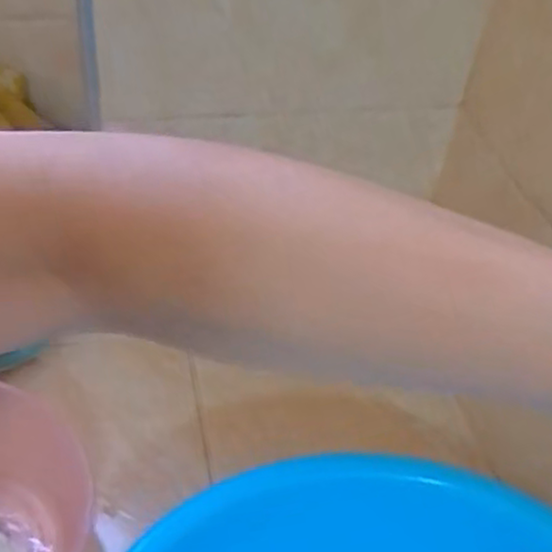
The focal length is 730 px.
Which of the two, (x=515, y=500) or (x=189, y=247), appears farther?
(x=515, y=500)

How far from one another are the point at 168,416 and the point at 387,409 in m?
0.26

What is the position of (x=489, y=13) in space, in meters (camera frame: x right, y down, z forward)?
(0.218, -0.268, 0.774)

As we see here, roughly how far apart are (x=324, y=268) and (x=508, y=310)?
5.4 centimetres

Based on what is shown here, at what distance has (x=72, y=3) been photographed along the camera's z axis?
2.850ft

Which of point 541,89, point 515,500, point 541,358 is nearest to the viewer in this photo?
point 541,358

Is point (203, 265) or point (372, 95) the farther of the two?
point (372, 95)

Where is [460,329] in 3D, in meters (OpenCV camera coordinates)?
(0.054, 0.016, 0.216)

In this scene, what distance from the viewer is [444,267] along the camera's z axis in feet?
0.70

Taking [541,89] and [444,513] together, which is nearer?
[444,513]

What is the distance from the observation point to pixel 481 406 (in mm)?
819

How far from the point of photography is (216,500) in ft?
1.95

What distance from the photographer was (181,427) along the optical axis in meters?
0.83

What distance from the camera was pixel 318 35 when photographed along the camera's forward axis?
0.80m

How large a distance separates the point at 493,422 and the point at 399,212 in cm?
65.7

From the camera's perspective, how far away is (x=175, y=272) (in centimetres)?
22.1

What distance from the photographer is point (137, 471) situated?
0.79 m

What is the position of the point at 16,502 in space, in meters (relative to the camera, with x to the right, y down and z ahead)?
(-0.276, 0.241, 0.760)

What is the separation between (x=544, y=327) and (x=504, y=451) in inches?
25.38

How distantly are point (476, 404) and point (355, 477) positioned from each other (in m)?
0.26

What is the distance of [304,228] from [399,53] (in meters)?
0.68

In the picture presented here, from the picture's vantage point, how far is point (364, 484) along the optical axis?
62.4 cm

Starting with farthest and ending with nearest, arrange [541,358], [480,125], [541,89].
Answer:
1. [480,125]
2. [541,89]
3. [541,358]
